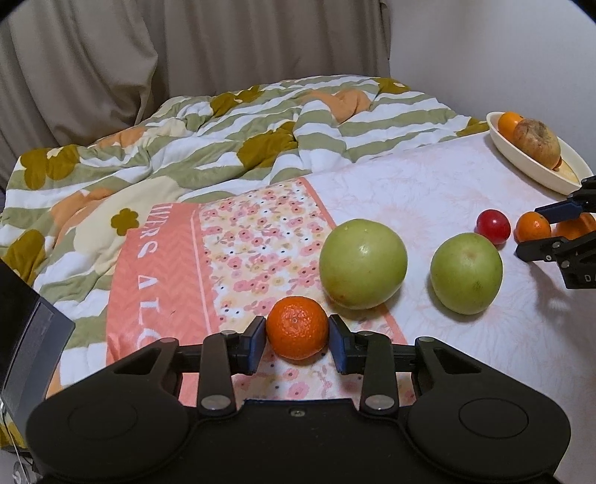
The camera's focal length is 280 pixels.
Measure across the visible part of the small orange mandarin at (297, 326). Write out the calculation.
Actual span ≈ 3.6 cm
Endpoints: (297, 296), (297, 361)
Span in pixels = 361 − 296 = 65 px
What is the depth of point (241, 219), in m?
0.239
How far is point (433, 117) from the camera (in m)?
0.727
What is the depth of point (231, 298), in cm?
19.0
